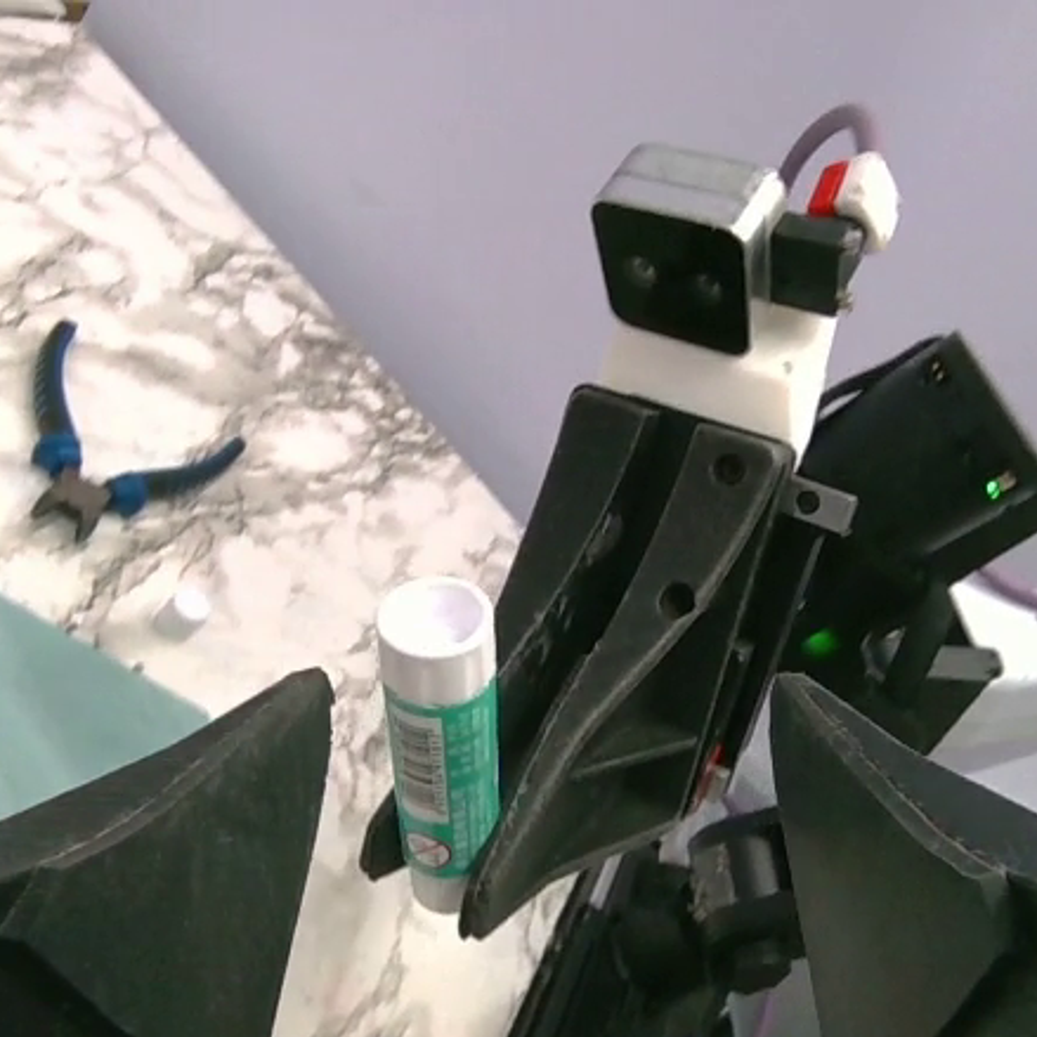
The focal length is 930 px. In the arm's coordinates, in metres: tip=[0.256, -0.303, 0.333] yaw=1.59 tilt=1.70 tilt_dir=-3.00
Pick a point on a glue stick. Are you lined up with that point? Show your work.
Glue stick: at (433, 620)
Where the gripper would land if it went straight down: (463, 760)
Offset right in the picture ≈ -0.020 m
Offset up in the picture ≈ 0.008 m
Picture right, in the arm's axes = (cos(yaw), sin(yaw)) = (cos(1.59), sin(1.59)) = (-0.019, 1.000)
Picture up, in the arm's axes = (-sin(yaw), cos(yaw)) = (-1.000, -0.019)
Move = offset right × picture right + offset up × picture up = -0.020 × (-0.019, 1.000) + 0.008 × (-1.000, -0.019) = (-0.008, -0.020) m
New position = tip + move = (0.256, -0.303) + (-0.008, -0.020) = (0.248, -0.323) m
Distance to move = √((-0.008)² + (-0.020)²) = 0.022 m
Lined up (within 0.02 m)? 0.022 ≥ 0.02, so no
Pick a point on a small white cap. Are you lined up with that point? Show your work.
Small white cap: at (183, 615)
Where the gripper would land if it went straight down: (463, 760)
Offset right in the picture ≈ -0.004 m
Offset up in the picture ≈ 0.248 m
Picture right, in the arm's axes = (cos(yaw), sin(yaw)) = (cos(1.59), sin(1.59)) = (-0.019, 1.000)
Picture up, in the arm's axes = (-sin(yaw), cos(yaw)) = (-1.000, -0.019)
Move = offset right × picture right + offset up × picture up = -0.004 × (-0.019, 1.000) + 0.248 × (-1.000, -0.019) = (-0.248, -0.009) m
New position = tip + move = (0.256, -0.303) + (-0.248, -0.009) = (0.008, -0.312) m
Distance to move = √((-0.248)² + (-0.009)²) = 0.248 m
Lined up (within 0.02 m)? 0.248 ≥ 0.02, so no
